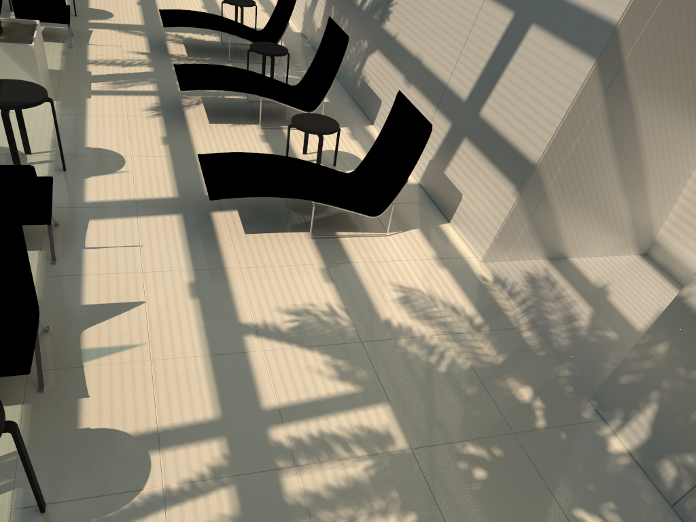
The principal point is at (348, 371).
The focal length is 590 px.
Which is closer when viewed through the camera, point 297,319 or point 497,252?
point 297,319

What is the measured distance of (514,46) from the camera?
5.77m

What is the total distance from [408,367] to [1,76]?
621 cm

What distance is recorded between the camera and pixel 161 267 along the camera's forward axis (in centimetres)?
520

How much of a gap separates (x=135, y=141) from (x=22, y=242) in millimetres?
3533

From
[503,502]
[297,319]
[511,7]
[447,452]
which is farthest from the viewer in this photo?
[511,7]

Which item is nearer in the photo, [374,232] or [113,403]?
[113,403]

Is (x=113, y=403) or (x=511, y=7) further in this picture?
(x=511, y=7)

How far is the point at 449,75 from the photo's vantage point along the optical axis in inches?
265

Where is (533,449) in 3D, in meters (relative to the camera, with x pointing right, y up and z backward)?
(1.33, -0.56, -4.25)

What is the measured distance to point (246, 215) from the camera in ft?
19.9

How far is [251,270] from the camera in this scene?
5.35 m

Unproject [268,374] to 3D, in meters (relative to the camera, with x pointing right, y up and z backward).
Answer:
(-0.59, -0.03, -4.41)

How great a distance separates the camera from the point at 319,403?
168 inches

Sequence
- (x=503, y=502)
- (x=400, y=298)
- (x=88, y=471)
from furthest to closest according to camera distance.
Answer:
1. (x=400, y=298)
2. (x=503, y=502)
3. (x=88, y=471)

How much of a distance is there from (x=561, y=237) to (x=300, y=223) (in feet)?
8.85

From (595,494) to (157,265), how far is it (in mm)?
3973

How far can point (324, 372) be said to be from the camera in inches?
178

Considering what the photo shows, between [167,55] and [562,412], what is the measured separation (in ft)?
27.3

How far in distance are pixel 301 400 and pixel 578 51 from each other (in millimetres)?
3803

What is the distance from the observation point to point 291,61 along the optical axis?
390 inches

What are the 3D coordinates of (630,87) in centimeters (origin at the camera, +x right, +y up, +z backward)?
(244, 246, -513)

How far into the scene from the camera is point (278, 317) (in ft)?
16.2
